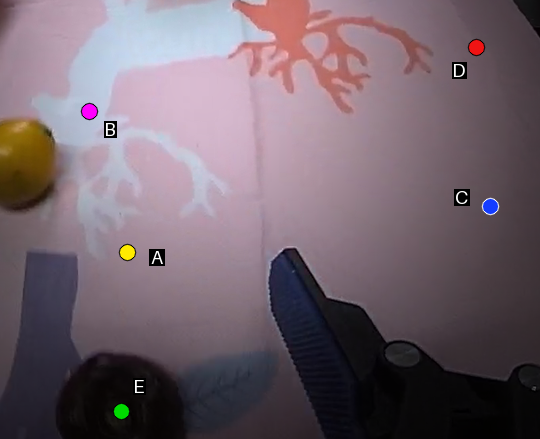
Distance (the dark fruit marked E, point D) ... 0.251 m
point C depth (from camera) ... 0.206 m
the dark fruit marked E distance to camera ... 0.146 m
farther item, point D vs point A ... point D
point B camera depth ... 0.235 m
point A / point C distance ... 0.159 m
